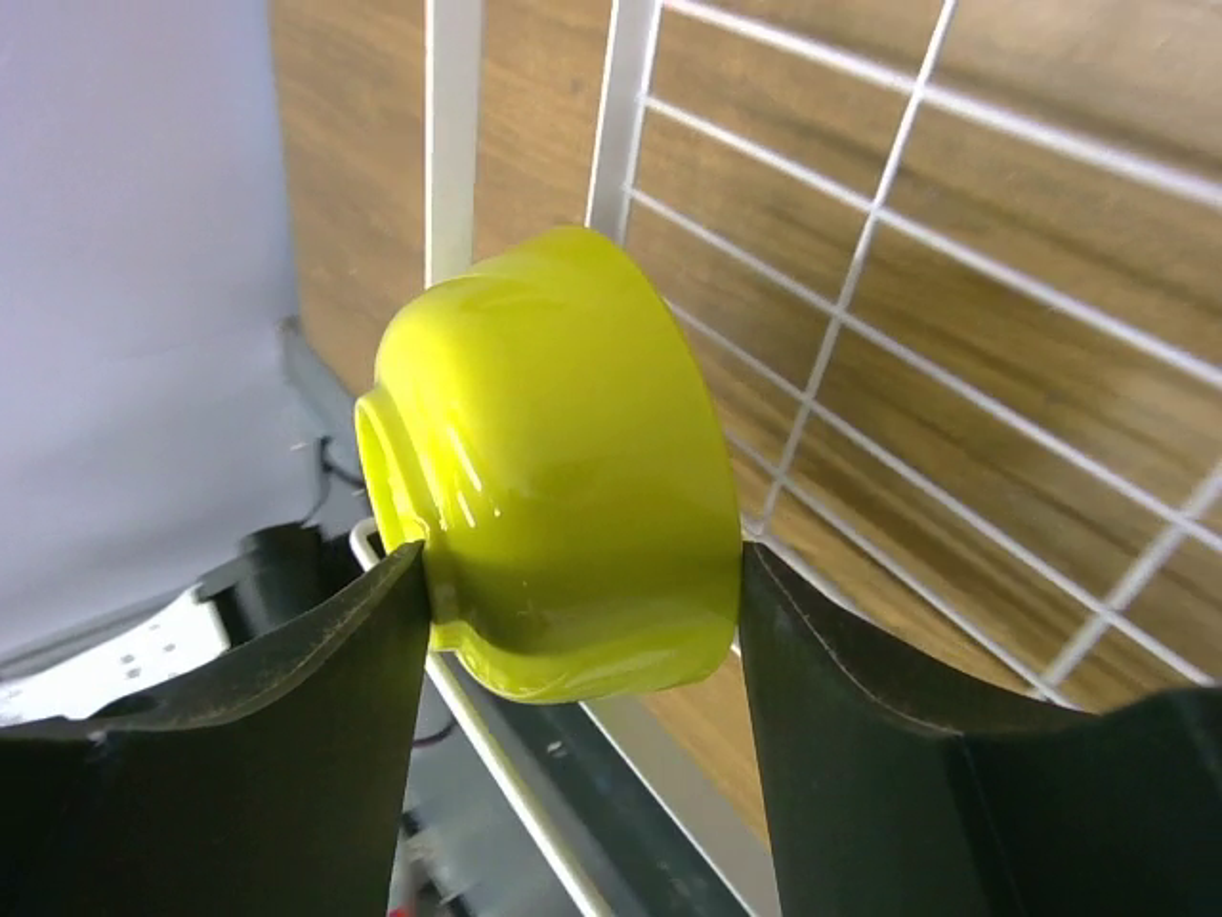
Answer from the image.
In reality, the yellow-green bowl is 58 millimeters wide.
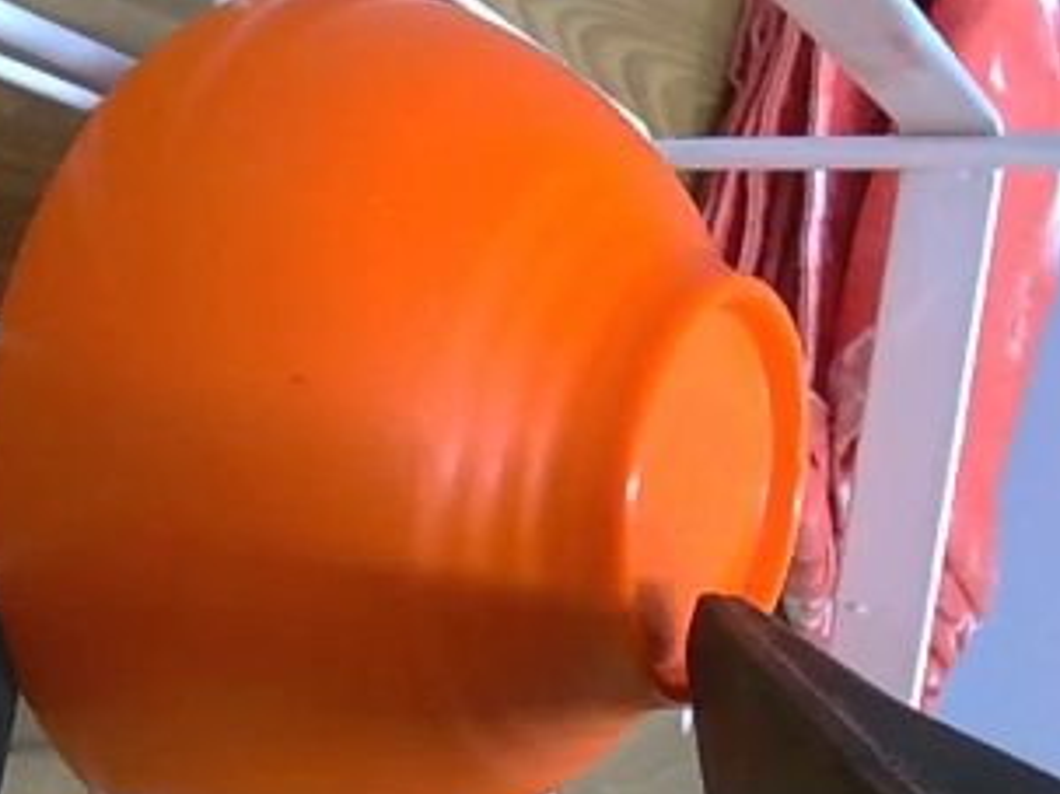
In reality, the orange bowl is 85 millimeters wide.
